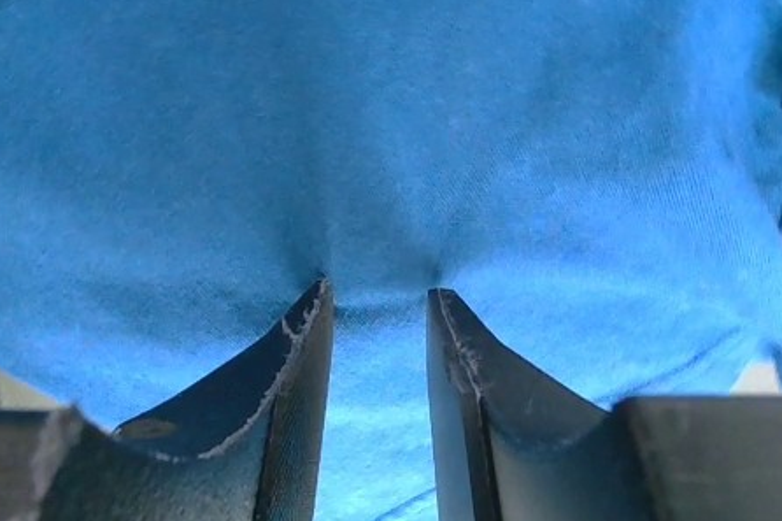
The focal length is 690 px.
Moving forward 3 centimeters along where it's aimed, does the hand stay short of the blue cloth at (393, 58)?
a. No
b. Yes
a. No
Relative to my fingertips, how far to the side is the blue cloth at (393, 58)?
right by 0.3 centimeters
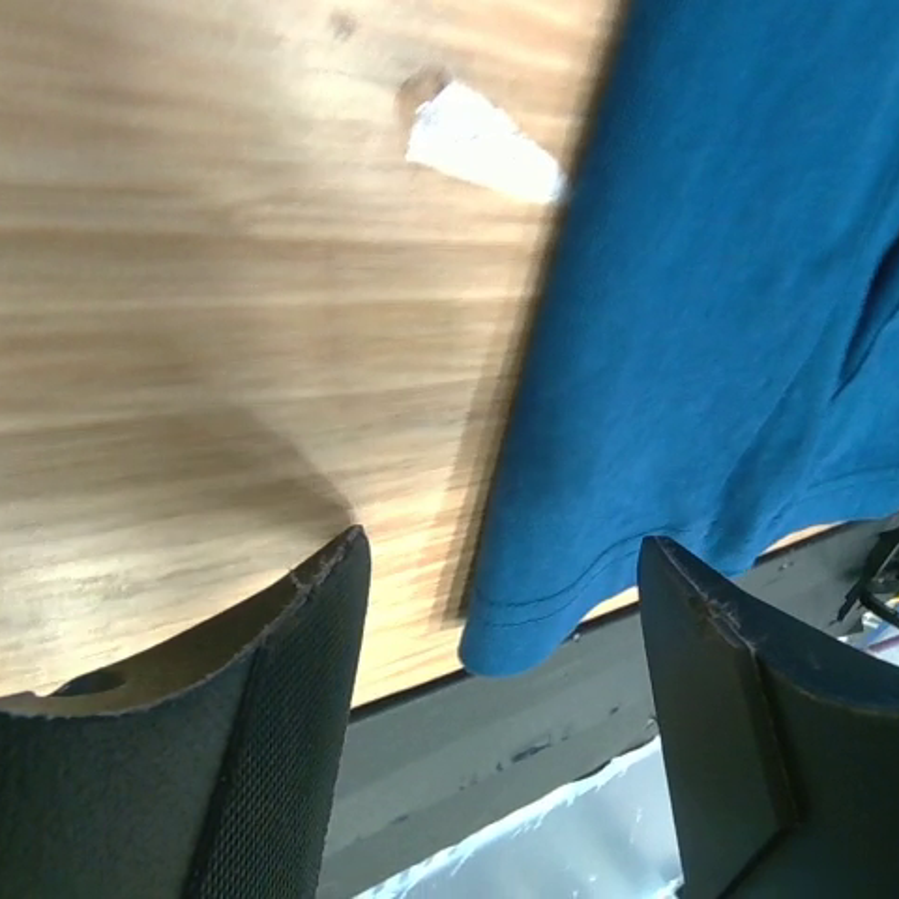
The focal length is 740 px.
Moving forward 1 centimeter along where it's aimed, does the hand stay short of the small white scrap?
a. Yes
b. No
a. Yes
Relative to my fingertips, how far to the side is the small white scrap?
left by 0.3 centimeters
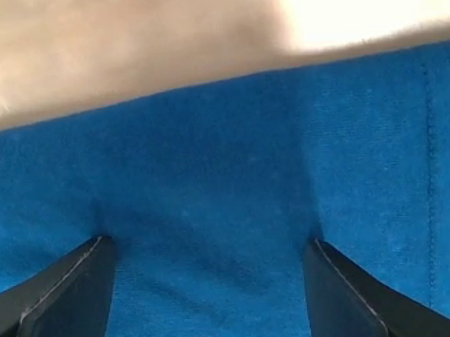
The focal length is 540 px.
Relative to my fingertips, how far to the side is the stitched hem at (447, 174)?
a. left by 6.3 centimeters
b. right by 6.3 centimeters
b. right by 6.3 centimeters
